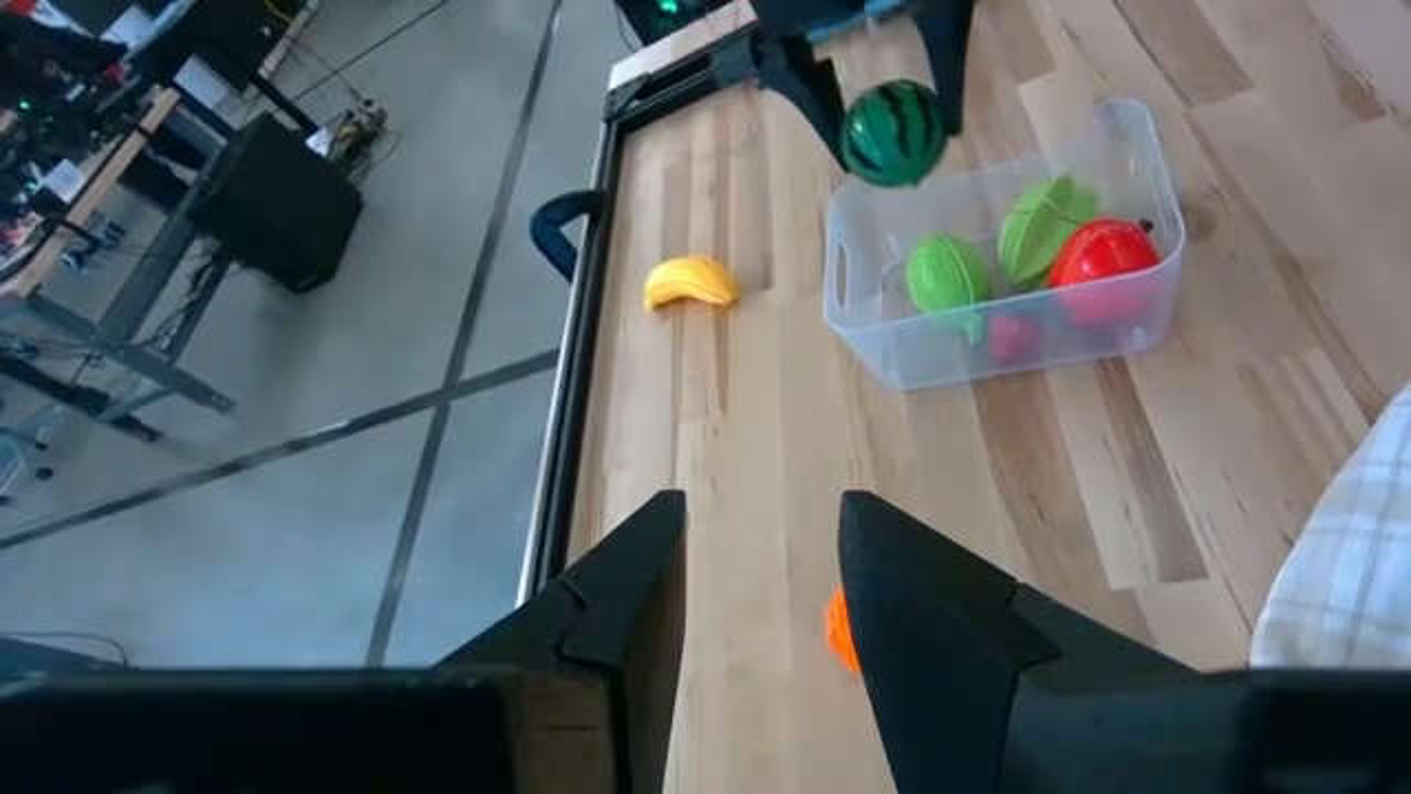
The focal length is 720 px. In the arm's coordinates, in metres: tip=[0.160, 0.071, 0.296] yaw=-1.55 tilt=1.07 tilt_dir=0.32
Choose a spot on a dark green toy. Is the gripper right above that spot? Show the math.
Dark green toy: at (894, 131)
Spot straight below the gripper: below the image
Gap right in the image ≈ 0.018 m
Gap up in the image ≈ 0.312 m
Image right, in the arm's axes = (cos(yaw), sin(yaw)) = (cos(-1.55), sin(-1.55)) = (0.021, -1.000)
Image up, in the arm's axes = (-sin(yaw), cos(yaw)) = (1.000, 0.021)
Move = gap right × image right + gap up × image up = 0.018 × (0.021, -1.000) + 0.312 × (1.000, 0.021) = (0.312, -0.011) m
Goal = tip + move = (0.160, 0.071) + (0.312, -0.011) = (0.472, 0.060) m
Length of the move = √(0.312² + (-0.011)²) = 0.312 m
Lined up (within 0.02 m)? 0.312 ≥ 0.02, so no
